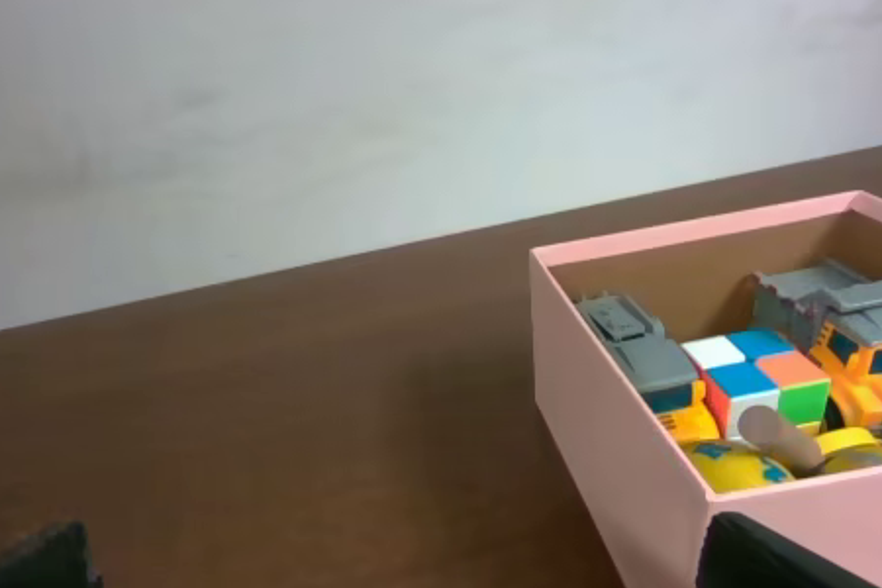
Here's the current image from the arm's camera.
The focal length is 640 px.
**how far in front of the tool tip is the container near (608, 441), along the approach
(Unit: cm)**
The container near (608, 441): 14.3cm.

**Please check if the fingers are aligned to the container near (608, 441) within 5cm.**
no

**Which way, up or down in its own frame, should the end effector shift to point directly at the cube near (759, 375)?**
Go down.

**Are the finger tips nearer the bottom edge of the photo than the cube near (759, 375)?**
Yes.

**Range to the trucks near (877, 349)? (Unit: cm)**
Depth: 28.7cm.

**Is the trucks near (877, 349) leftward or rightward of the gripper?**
Right, as far as I can tell.

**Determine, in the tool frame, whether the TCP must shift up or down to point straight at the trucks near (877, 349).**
It's down in the gripper's frame.

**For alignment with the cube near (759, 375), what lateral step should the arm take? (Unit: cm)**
It's 17.2cm right.

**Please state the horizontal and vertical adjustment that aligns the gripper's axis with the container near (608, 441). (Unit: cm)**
The gripper should go 8.5cm right and 8.6cm down.

